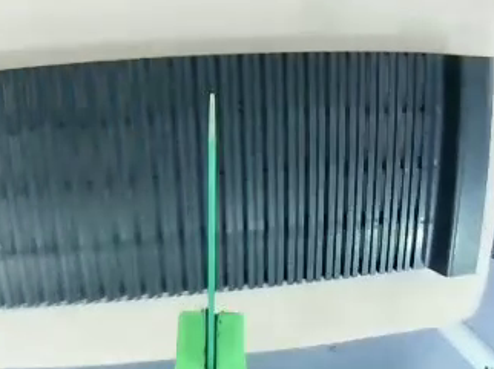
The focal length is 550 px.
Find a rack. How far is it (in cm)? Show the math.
Location: (48, 198)
Opposite edges: (158, 58), (180, 295)
Size in pixels = √((180 - 158)² + (295 - 58)²) = 238 px
Actual size ≈ 17.7 cm
Distance from the camera = focal length · actual size / size in pixels = 550 · 17.7 / 238 = 40.9 cm
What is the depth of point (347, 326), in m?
0.468
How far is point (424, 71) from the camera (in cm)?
38.8
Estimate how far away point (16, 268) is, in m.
0.390
